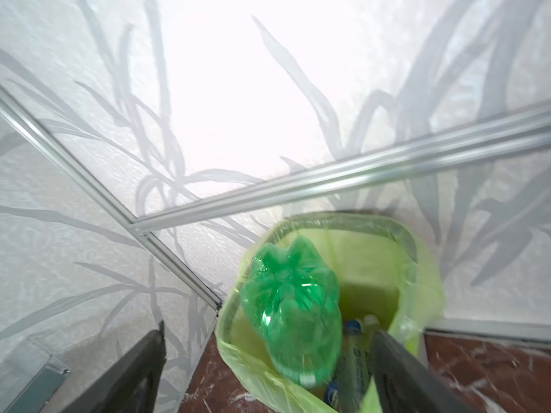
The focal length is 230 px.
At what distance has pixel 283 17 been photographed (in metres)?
0.256

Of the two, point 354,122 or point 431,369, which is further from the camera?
point 431,369

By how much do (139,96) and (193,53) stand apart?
13.8cm

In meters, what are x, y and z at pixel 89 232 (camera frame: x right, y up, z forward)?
(-0.481, -0.063, 0.576)

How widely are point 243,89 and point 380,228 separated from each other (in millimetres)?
266

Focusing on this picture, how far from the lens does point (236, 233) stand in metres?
0.553

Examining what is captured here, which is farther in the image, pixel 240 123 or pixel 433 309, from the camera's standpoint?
pixel 240 123

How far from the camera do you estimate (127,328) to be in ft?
2.019

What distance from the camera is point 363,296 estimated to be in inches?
17.95

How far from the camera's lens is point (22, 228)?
47.8cm

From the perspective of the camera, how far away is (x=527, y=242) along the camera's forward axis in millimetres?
344

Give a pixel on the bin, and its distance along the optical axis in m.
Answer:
(354, 343), 0.406 m

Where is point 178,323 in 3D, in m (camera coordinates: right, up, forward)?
(-0.317, -0.353, 0.736)

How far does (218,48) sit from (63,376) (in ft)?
2.011

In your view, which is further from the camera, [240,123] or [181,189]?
[181,189]

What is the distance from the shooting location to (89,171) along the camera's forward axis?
0.568m

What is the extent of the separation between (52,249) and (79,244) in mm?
52

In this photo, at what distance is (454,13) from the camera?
8.61 inches

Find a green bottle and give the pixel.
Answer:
(292, 303)
